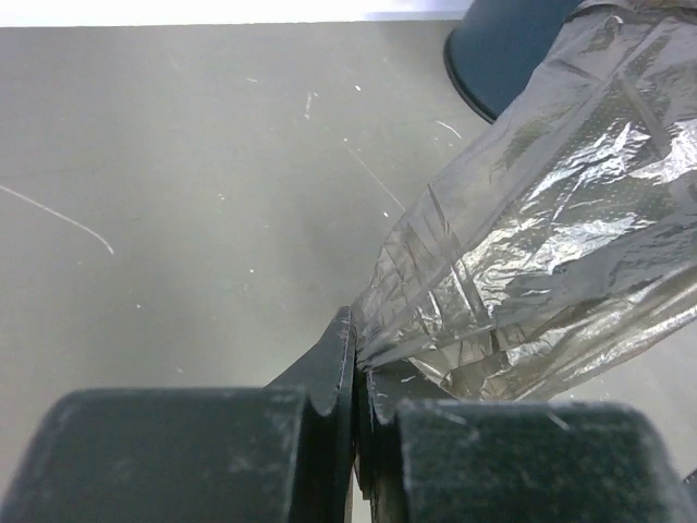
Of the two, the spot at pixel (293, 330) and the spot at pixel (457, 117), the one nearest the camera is the spot at pixel (293, 330).
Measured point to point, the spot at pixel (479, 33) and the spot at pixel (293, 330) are 462 mm apart.
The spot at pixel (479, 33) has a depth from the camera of 564 mm.
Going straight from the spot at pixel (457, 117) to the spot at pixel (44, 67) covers 492 mm.
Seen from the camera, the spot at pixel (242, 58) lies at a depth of 516 mm.
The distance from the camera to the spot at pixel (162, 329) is 374 mm.
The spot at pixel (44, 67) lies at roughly 434 mm from the camera.
